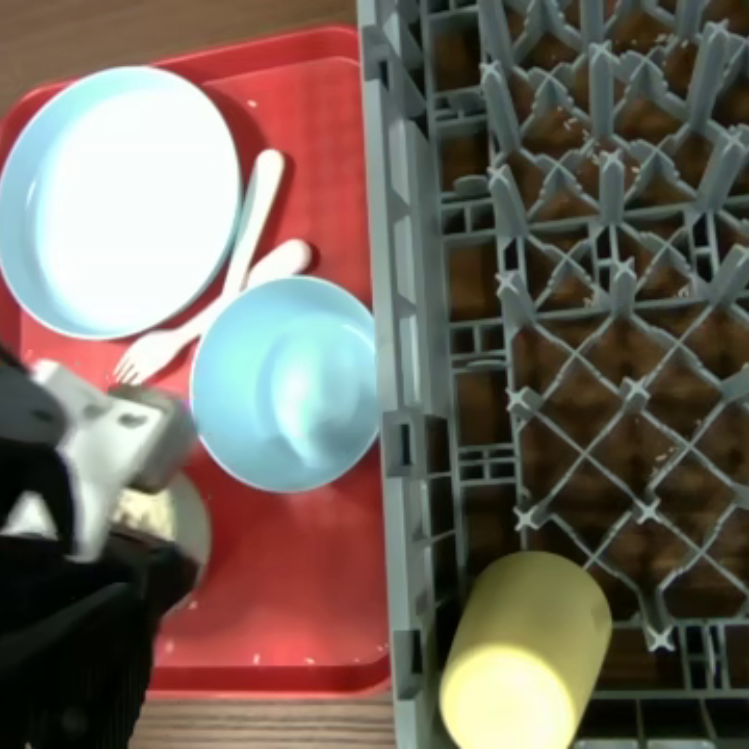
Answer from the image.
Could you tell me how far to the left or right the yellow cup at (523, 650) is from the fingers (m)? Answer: Probably 0.022 metres to the right.
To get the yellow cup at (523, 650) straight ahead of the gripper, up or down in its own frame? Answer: Move down.
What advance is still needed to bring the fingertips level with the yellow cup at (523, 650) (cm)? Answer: Looks like 13.1 centimetres.
